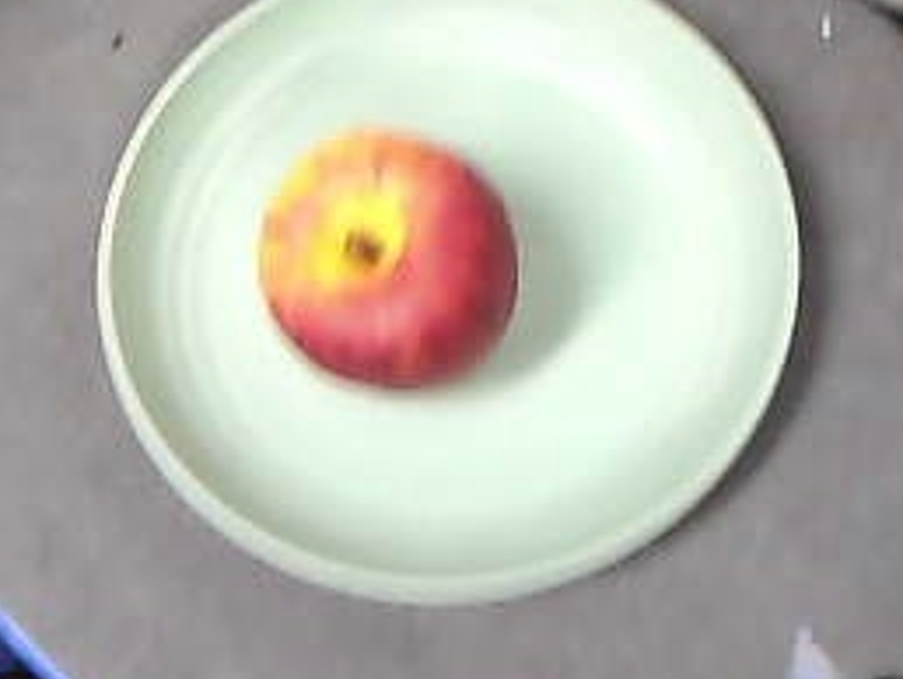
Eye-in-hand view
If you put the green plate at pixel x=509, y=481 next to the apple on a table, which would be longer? green plate
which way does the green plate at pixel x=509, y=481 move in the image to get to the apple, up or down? up
